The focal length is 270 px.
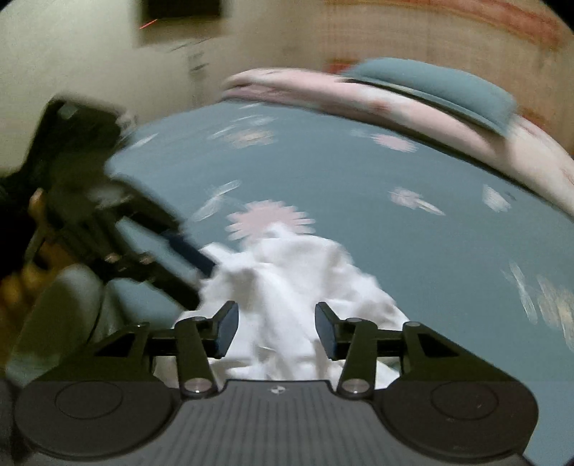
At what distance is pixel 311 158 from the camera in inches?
26.40

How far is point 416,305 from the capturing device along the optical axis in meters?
0.317

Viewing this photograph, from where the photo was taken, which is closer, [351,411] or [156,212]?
[351,411]

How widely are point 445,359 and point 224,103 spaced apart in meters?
1.575

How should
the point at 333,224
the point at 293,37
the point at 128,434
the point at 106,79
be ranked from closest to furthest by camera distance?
1. the point at 128,434
2. the point at 333,224
3. the point at 106,79
4. the point at 293,37

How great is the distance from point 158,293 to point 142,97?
179.3 centimetres

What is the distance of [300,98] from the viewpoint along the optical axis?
1132 mm

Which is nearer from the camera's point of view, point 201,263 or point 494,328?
point 201,263

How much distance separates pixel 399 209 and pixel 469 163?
1.640ft

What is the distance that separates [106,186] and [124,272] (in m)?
0.102

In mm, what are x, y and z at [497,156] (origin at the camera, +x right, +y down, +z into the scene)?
(714, -293, 617)

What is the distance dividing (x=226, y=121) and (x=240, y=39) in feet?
4.909

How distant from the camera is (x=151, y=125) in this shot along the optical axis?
1095 millimetres

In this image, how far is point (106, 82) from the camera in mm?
1238

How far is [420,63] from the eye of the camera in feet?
2.479

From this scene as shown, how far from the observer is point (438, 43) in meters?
1.478

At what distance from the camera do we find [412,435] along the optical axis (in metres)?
0.035

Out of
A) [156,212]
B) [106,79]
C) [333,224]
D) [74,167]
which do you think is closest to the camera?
[74,167]

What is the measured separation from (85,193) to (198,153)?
0.607m

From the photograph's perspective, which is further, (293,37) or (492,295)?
(293,37)

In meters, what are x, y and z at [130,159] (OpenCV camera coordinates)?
(-0.494, -0.289, 0.757)

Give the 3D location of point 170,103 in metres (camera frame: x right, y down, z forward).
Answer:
(-0.819, -1.079, 1.680)

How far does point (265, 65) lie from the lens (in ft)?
6.915
